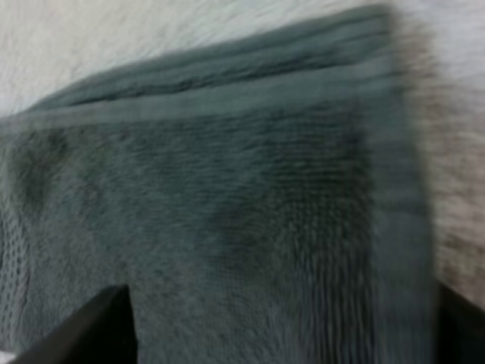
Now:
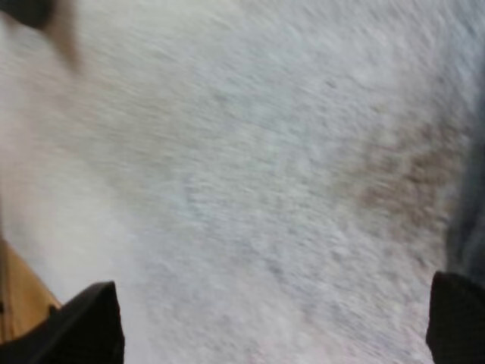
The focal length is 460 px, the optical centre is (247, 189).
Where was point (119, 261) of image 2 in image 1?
out of view
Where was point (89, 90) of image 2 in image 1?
out of view
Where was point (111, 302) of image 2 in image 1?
on the gripper
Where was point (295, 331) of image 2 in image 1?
out of view
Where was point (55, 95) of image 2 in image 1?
out of view
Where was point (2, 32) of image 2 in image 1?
out of view
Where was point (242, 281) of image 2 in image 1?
out of view
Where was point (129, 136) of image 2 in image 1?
out of view
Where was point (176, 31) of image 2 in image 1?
out of view
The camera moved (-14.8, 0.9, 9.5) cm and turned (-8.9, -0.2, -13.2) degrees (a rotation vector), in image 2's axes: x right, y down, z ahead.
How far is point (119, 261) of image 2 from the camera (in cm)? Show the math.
In image 1: out of view, so can't triangulate
Estimated depth ≈ 32.3 cm
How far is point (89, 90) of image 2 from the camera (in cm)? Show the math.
In image 1: out of view, so can't triangulate
Estimated depth ≈ 30.2 cm
